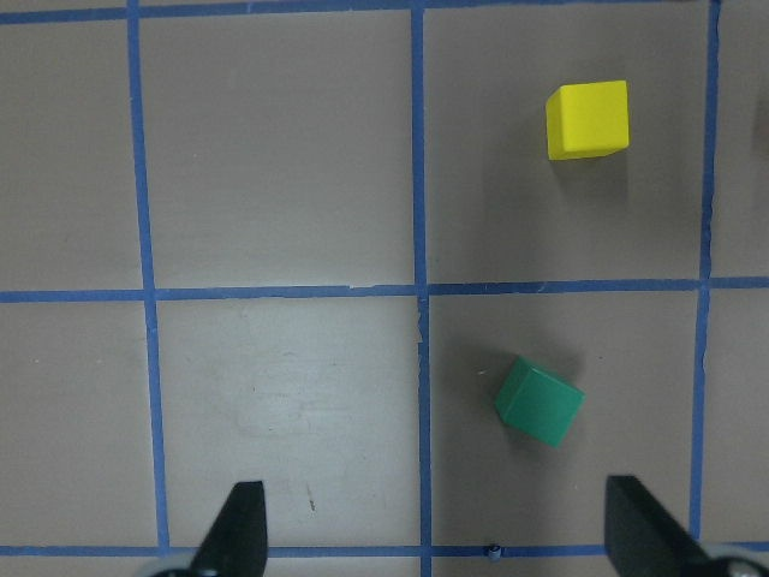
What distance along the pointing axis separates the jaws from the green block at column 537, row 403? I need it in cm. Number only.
27
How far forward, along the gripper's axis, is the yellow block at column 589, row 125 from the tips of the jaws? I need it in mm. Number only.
274
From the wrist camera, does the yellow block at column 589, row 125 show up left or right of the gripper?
right
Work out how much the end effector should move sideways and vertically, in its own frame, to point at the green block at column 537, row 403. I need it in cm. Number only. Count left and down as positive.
[-10, 6]
